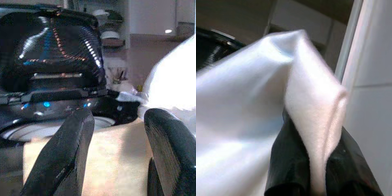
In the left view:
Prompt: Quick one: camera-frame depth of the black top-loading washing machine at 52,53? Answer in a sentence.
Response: The range from the camera to the black top-loading washing machine at 52,53 is 25.3 inches.

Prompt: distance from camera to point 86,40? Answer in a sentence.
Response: Point 86,40 sits 26.8 inches from the camera.

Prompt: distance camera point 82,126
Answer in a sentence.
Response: The range from the camera to point 82,126 is 3.0 inches.

